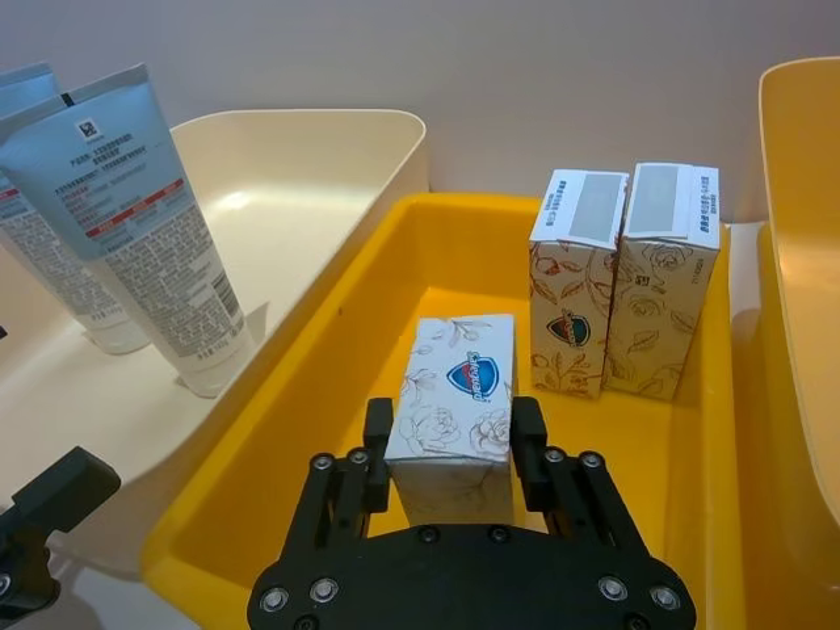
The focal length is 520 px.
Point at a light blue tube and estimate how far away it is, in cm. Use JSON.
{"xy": [92, 156], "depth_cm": 22.6}
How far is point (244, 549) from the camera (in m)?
0.20
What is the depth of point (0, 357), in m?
0.35
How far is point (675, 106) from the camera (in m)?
0.34
